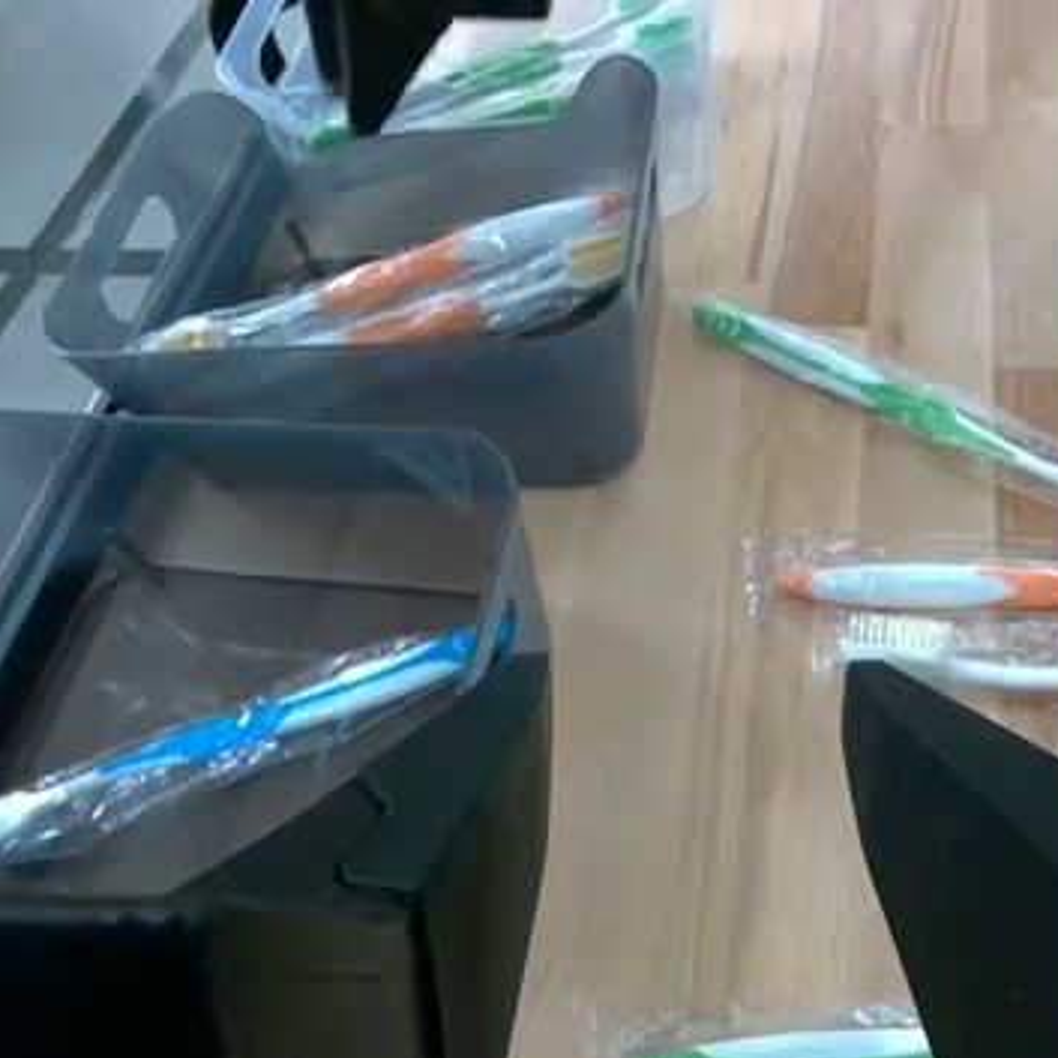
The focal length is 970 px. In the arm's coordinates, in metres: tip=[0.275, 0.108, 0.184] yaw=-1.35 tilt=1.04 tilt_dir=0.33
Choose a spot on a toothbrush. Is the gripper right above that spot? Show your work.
Toothbrush: at (777, 343)
Where the gripper would land: (805, 1053)
Gap right in the picture ≈ 0.018 m, after correcting for the viewing angle (in raw pixels, the point is left of the landing spot)
Gap up in the picture ≈ 0.241 m
Picture right, in the arm's axes = (cos(yaw), sin(yaw)) = (cos(-1.35), sin(-1.35)) = (0.219, -0.976)
Picture up, in the arm's axes = (-sin(yaw), cos(yaw)) = (0.976, 0.219)
Move = gap right · picture right + gap up · picture up = 0.018 · (0.219, -0.976) + 0.241 · (0.976, 0.219) = (0.239, 0.035) m
Target = tip + move = (0.275, 0.108) + (0.239, 0.035) = (0.514, 0.143) m
Distance to move = √(0.239² + 0.035²) = 0.242 m
Lined up (within 0.02 m)? 0.242 ≥ 0.02, so no
